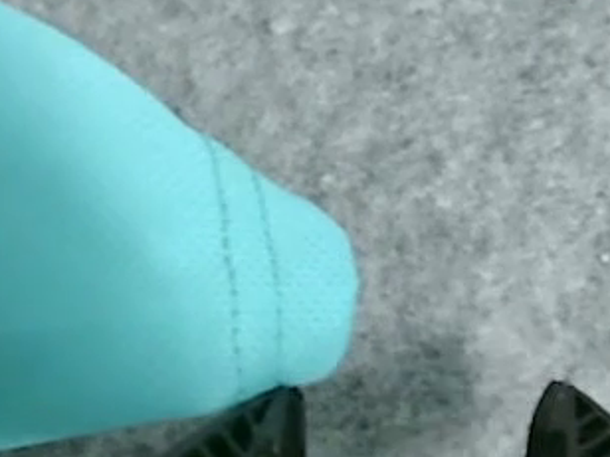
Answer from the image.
(1) The spot at pixel [525, 141] farther than the spot at pixel [137, 353] by? Answer in cm. Roughly is fine.
Solution: Just about 2 cm.
(2) Camera-to-spot at pixel [440, 240] range? Answer in cm. Roughly is fine.
Solution: Around 14 cm.
(3) Could you estimate how far the spot at pixel [54, 450] is from the camera? Answer in cm. Roughly is fine.
Solution: About 15 cm from the camera.
(4) Q: distance between the spot at pixel [440, 240] and the spot at pixel [18, 194]? Answer in cm. Roughly is fine.
Solution: Approximately 6 cm.
(5) What's the camera's distance to the spot at pixel [476, 121]? Answer in cm. Roughly is fine.
Solution: I'd estimate 14 cm.
(6) As seen in the photo, which lies farther from the camera: the spot at pixel [18, 194] or the spot at pixel [353, 145]?
Solution: Farther: the spot at pixel [353, 145]
